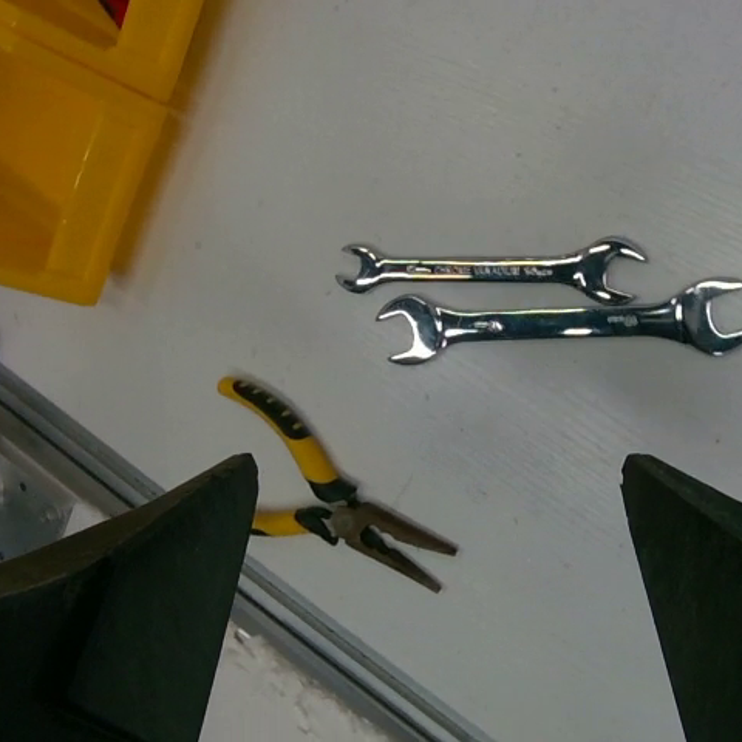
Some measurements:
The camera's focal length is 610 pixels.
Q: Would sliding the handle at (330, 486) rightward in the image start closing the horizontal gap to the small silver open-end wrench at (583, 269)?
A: Yes
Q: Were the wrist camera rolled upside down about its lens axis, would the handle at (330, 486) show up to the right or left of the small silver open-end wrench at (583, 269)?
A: Right
